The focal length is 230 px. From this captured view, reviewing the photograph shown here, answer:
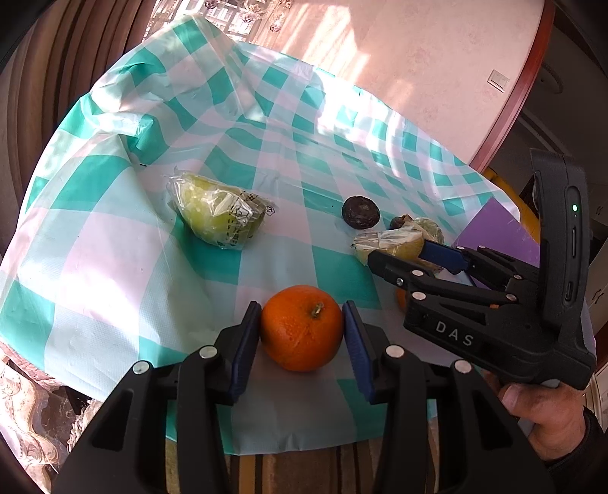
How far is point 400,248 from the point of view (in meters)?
0.17

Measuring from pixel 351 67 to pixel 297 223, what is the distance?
3.974 ft

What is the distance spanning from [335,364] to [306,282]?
61 millimetres

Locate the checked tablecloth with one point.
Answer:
[114,266]

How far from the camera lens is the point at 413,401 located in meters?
0.05

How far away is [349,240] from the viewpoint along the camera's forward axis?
0.22 metres

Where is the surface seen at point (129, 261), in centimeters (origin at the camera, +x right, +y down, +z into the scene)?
(-8.0, 0.6, 8.6)

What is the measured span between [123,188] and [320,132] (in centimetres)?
50.1

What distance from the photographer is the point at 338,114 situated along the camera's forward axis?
0.56 m

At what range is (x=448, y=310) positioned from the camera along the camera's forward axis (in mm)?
93

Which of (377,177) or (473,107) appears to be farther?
(473,107)

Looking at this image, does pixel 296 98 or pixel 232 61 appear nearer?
pixel 232 61

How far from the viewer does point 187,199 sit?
0.367 ft

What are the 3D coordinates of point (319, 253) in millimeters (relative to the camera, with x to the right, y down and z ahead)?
(12, 5, 190)

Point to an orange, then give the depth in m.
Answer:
(302, 327), 0.097 m

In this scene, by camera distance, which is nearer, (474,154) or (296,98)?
(296,98)

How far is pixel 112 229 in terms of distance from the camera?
3.58 inches

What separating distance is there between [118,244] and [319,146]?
42.1cm

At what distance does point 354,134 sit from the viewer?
0.58 m
